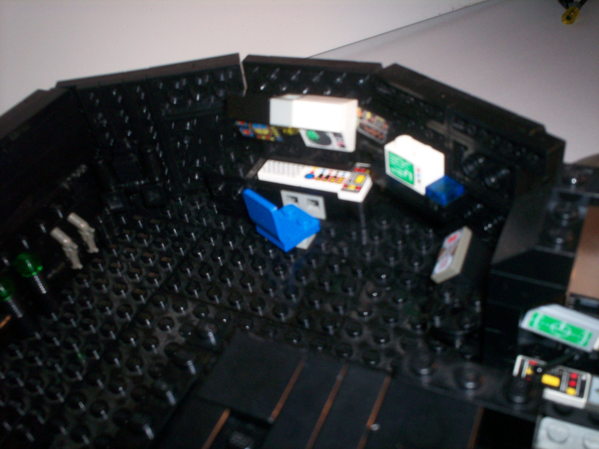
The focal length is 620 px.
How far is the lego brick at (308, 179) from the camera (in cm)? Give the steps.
Edge pixels: (259, 169), (370, 188)
True span ~ 3.9 cm
Apparent span = sqrt((370 - 259)**2 + (188 - 169)**2) = 113 px
Depth = focal length * true span / apparent span = 620 * 3.9 / 113 = 21.4 cm
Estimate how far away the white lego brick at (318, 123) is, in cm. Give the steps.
Edge pixels: (269, 116), (356, 126)
True span ~ 2.7 cm
Apparent span = sqrt((356 - 269)**2 + (126 - 116)**2) = 88 px
Depth = focal length * true span / apparent span = 620 * 2.7 / 88 = 19.0 cm
